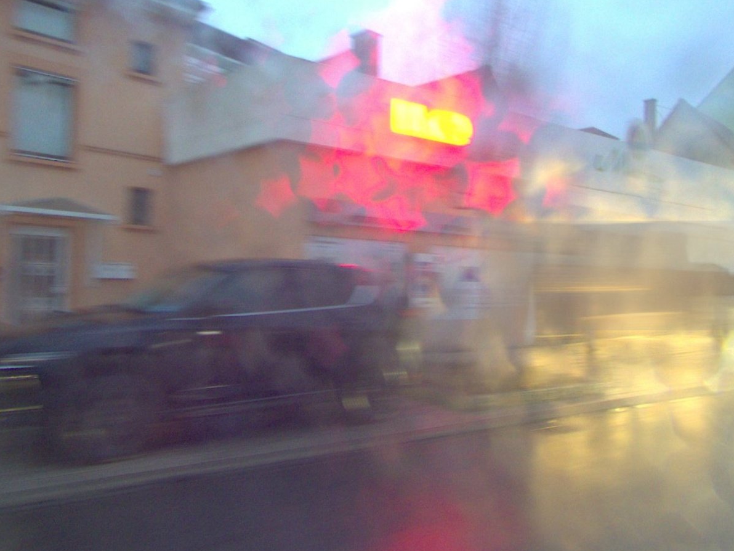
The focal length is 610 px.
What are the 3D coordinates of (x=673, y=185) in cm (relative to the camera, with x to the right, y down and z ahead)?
(876, -250, 1858)

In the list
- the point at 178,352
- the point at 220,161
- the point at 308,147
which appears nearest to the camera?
the point at 178,352

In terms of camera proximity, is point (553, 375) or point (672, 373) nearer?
point (553, 375)

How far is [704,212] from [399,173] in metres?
10.6

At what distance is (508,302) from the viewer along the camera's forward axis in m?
14.2

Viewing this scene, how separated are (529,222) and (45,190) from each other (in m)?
10.4

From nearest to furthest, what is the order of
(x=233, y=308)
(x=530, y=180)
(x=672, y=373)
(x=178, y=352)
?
(x=178, y=352)
(x=233, y=308)
(x=672, y=373)
(x=530, y=180)

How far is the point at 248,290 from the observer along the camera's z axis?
5879 millimetres

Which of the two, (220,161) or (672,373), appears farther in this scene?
(220,161)

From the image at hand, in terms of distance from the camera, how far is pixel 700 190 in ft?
64.6

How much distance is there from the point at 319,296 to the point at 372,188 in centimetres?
570

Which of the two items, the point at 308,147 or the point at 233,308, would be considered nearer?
the point at 233,308

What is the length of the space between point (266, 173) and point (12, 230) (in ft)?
16.0

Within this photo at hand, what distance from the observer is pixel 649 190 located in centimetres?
1774

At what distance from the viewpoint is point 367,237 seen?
11.7 meters

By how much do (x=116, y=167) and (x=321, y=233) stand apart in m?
4.59

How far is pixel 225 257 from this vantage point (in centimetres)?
1139

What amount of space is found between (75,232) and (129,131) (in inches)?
93.2

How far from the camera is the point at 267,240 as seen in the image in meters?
10.5

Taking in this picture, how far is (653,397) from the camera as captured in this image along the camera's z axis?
8.33 metres

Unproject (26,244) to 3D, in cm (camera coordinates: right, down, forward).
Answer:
(-642, -55, 1079)

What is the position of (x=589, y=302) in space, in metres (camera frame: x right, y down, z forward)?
(4.71, 0.54, 13.62)

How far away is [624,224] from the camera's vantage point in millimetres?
15083
